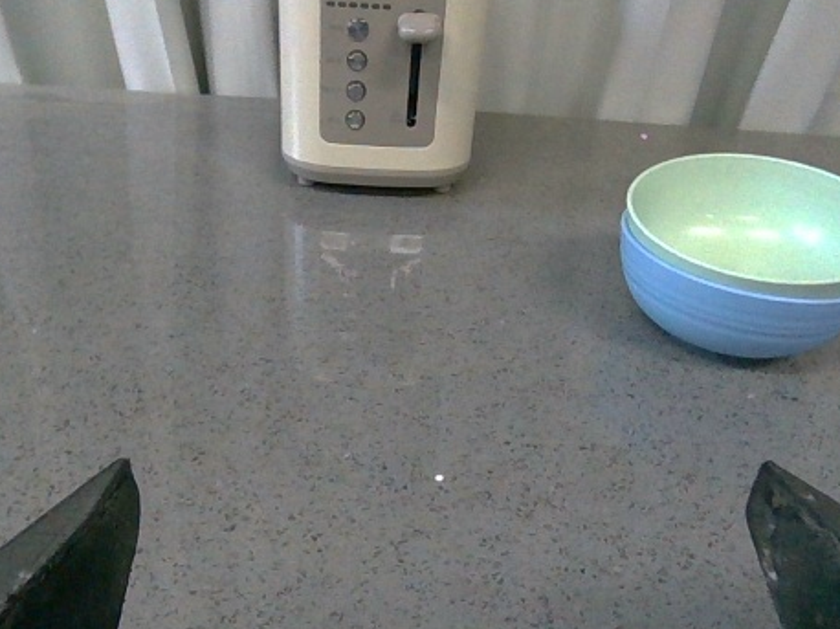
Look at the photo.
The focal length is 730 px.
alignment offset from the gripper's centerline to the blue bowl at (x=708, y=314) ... 0.164 meters to the right / 0.107 meters down
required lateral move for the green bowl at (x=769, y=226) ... right
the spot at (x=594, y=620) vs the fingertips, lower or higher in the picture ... lower
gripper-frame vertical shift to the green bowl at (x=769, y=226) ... 0.095 meters down
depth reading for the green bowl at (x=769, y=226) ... 0.443 meters
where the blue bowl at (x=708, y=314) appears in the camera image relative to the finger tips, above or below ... above
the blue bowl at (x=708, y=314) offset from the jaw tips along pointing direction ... 0.247 meters
